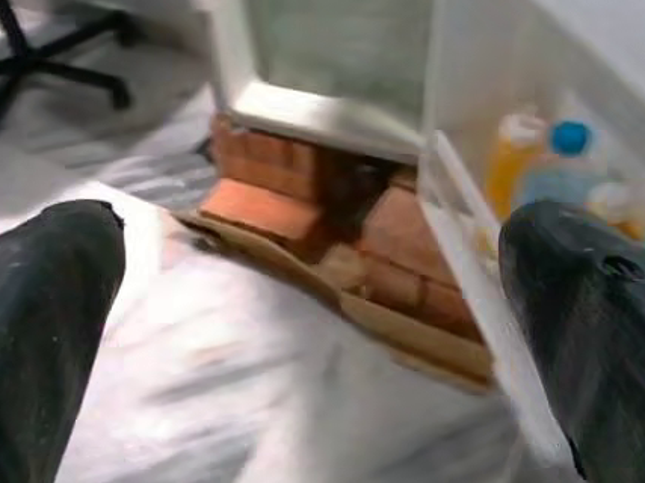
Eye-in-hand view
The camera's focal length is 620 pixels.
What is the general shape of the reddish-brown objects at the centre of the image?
Rectangular blocks
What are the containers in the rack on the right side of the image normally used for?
Holding liquids
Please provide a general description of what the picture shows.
Between two dark gripper fingers, a blurry view shows a small open white compartment with bottles in its door, standing above reddish-brown blocks and a strip of cardboard on a pale floor, with the base of a wheeled chair in the background.
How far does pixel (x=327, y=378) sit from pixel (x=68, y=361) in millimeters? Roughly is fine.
about 846 mm
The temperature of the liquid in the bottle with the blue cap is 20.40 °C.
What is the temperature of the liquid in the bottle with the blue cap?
20.40 °C
